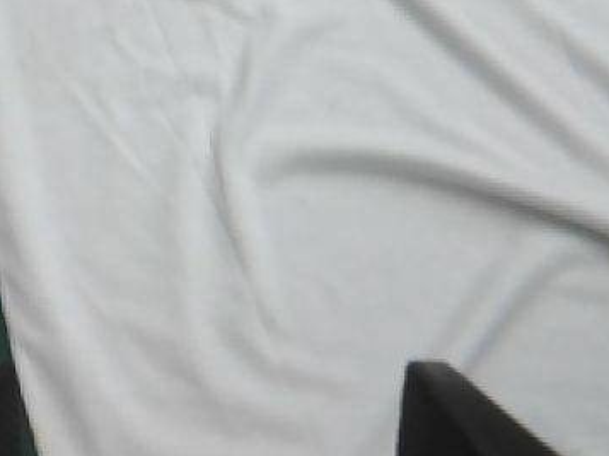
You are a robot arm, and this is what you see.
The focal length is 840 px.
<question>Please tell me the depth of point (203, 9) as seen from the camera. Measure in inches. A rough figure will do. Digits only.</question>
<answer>19</answer>
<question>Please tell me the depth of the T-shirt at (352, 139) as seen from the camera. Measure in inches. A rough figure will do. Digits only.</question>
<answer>18</answer>
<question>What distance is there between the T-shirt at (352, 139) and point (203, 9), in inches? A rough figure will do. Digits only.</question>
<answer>5</answer>
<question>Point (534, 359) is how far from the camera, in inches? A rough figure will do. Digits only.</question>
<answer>17</answer>
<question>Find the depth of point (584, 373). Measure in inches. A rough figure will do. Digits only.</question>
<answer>18</answer>
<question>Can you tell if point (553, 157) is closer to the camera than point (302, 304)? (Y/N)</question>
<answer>N</answer>
